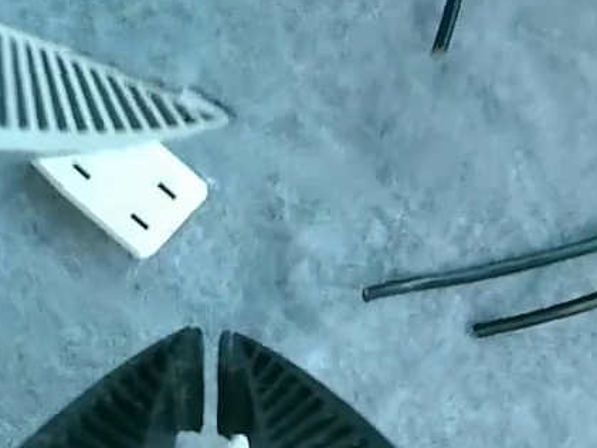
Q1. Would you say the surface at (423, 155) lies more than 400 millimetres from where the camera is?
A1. No

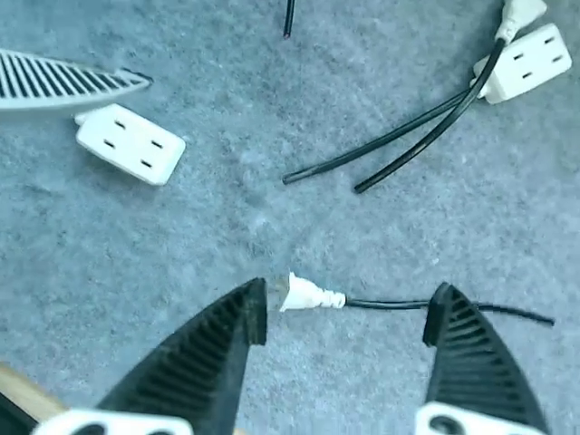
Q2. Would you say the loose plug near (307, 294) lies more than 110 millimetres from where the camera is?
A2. Yes

